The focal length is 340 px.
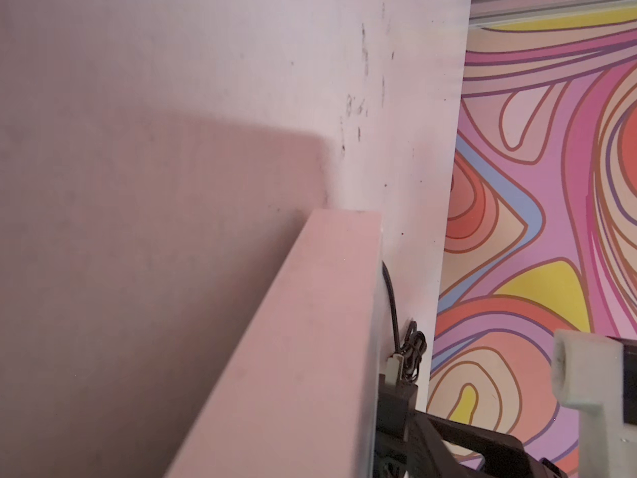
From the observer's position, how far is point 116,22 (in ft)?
0.18

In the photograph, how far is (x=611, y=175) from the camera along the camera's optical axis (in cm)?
38.5

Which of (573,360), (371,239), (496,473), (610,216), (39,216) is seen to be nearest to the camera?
(39,216)

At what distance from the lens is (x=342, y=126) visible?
12.9 cm

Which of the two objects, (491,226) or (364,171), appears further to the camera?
(491,226)

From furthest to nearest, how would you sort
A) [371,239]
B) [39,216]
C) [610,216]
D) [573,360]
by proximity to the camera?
[610,216] → [573,360] → [371,239] → [39,216]

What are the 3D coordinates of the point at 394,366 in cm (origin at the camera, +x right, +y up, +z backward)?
(5.3, -8.1, -22.9)

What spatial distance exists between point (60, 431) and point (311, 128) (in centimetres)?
9.0

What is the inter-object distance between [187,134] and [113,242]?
0.92 inches

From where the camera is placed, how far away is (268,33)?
85mm

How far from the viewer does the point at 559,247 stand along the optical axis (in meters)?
0.41

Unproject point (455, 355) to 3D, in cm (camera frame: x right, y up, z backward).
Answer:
(20.1, -15.8, -48.6)

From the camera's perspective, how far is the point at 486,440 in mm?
187

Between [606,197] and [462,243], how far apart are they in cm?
16.8

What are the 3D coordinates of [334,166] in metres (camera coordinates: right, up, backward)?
(0.006, 0.025, -0.127)

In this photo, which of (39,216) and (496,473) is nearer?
(39,216)

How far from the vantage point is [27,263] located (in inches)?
1.89

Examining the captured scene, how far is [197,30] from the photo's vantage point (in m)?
0.07

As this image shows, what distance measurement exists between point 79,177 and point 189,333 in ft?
0.12

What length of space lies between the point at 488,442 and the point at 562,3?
0.46 meters

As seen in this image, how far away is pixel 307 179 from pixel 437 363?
0.47 m

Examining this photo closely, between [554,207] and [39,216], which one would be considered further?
[554,207]

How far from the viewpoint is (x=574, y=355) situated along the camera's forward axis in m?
0.14
